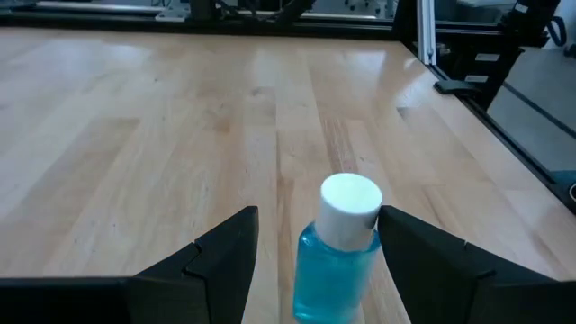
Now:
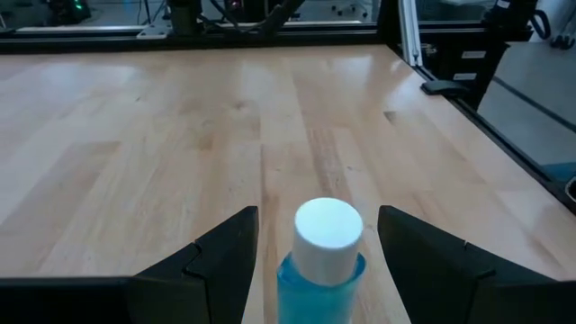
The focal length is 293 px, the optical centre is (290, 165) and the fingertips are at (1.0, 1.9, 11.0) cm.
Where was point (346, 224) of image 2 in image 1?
[367, 194]
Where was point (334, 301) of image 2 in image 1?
[351, 267]
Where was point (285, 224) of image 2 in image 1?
[300, 205]
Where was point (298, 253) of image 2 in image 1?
[320, 217]
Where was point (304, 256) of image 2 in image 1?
[326, 219]
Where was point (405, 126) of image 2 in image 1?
[417, 122]
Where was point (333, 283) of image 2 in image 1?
[351, 249]
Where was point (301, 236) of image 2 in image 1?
[325, 200]
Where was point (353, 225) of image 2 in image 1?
[373, 196]
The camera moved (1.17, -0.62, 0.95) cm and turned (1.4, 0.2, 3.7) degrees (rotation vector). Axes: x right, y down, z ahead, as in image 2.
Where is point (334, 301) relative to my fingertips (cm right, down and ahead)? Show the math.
In image 1: (351, 267)
Lens distortion: small
Corrected for the turn = (351, 267) rotated by (-1.4, -0.2, -3.7) degrees = (357, 271)
Disparity in y = 271 − 301 = -30 px
Pixels from centre = 271 − 165 = 106 px
Depth = (focal length × move down − pixels from centre × move ahead) / disparity = (293 × (-0.62) − 106 × 0.95) / (-30) = (-181.66 − 100.7) / (-30) = -282.36 / (-30) = 9.4 cm
Right of the camera = (x − centre x) × depth / focal length = (334 − 290) × 9.4 / 293 = 1.4 cm
Down from the camera = (y − centre y) × depth / focal length = (301 − 165) × 9.4 / 293 = 4.4 cm
From the fingertips = (right, down, depth) − fingertips = (1.4, 4.4, 9.4) − (1.0, 1.9, 11.0) = (0.4, 2.5, -1.6) cm
If I closed now, would that point be between the fingertips? no
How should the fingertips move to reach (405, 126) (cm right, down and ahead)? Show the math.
In image 1: (417, 122)
Lens distortion: small
Corrected for the turn = (417, 122) rotated by (-1.4, -0.2, -3.7) degrees = (413, 121)
Disparity in x = 413 − 405 = 8 px, too small to triangulate
Depth ≈ 30.8 cm
Right of the camera = (x − centre x) × depth / focal length = (405 − 290) × 30.8 / 293 = 12.1 cm
Down from the camera = (y − centre y) × depth / focal length = (126 − 165) × 30.8 / 293 = -4.1 cm
From the fingertips = (right, down, depth) − fingertips = (12.1, -4.1, 30.8) − (1.0, 1.9, 11.0) = (11.1, -6.0, 19.8) cm
If I closed now, would that point be between the fingertips? no
